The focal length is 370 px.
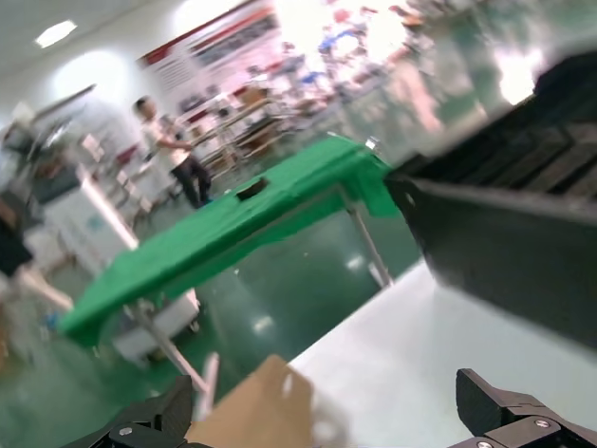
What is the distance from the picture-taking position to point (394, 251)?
6.890ft

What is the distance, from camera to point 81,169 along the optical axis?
7.315 ft

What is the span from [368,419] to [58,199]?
2254 mm

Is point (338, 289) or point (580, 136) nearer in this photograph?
point (580, 136)

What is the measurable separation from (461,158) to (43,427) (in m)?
2.85

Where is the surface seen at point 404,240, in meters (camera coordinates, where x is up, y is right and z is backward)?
(-0.095, 0.606, -2.130)

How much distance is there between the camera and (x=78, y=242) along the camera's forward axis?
85.58 inches

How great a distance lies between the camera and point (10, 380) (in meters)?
3.17

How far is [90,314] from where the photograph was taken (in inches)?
47.71

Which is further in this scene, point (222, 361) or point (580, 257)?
point (222, 361)

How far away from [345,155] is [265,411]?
93.4 centimetres

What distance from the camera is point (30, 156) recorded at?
2.16 m

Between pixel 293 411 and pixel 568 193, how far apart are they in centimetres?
33.8

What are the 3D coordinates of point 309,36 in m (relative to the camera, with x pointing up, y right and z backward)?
(3.383, 0.205, -6.669)

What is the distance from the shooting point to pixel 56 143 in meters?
2.19

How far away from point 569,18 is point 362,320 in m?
5.46

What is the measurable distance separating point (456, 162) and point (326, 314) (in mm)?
1524

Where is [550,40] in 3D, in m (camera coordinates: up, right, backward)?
(1.962, 2.696, -3.943)

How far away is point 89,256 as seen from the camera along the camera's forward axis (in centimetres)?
221.8

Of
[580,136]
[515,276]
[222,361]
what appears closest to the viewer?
[515,276]

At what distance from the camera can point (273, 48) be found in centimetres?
657.1

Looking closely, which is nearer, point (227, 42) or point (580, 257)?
point (580, 257)

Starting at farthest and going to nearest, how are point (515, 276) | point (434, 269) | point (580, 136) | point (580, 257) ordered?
point (434, 269), point (580, 136), point (515, 276), point (580, 257)
